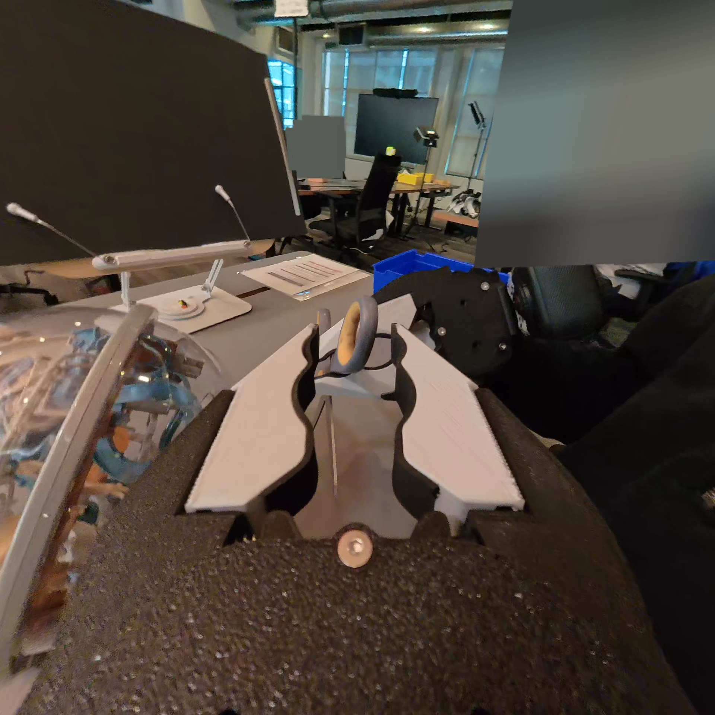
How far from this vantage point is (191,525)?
5.9 cm

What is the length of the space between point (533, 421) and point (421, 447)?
0.311 m

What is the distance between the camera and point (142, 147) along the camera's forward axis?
399 millimetres

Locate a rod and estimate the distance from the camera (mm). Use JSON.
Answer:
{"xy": [174, 255], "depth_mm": 425}

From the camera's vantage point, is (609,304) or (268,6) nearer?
(609,304)

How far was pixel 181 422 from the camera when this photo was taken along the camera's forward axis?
0.186m

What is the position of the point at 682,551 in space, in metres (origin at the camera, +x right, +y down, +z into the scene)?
(0.166, 0.099, 0.154)

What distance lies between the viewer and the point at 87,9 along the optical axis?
34.9 cm

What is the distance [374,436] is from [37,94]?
542 mm

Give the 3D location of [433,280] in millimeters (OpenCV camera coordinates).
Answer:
(53, -53, 209)

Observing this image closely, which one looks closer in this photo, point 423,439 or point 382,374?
point 423,439

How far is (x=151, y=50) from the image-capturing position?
0.393m

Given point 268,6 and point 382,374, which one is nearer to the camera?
point 382,374

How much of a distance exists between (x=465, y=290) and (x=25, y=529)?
24.6 centimetres

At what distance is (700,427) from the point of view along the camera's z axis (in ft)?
0.582

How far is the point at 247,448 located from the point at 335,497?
25.8 cm

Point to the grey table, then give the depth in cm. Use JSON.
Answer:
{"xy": [247, 340], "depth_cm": 51.7}

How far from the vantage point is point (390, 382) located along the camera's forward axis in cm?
20.7

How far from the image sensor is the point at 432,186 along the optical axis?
160.06 inches

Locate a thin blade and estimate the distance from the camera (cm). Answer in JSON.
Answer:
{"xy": [331, 444], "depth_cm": 34.9}
